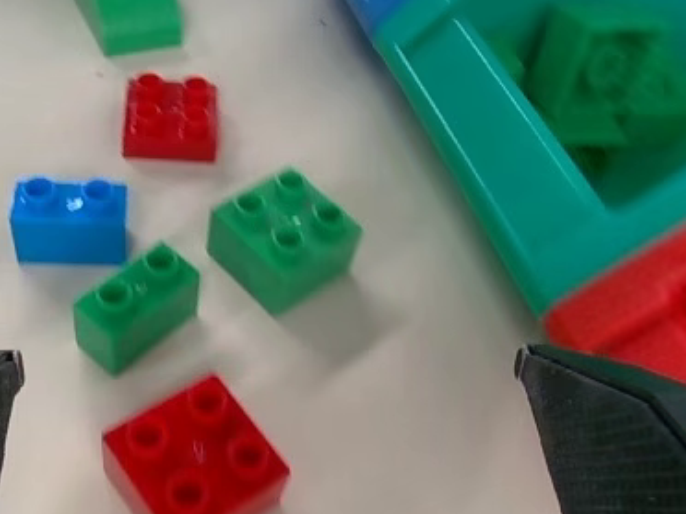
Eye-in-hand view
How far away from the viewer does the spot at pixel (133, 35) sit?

Close to 10.9 in.

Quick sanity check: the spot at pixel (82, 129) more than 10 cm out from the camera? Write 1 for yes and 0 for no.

1

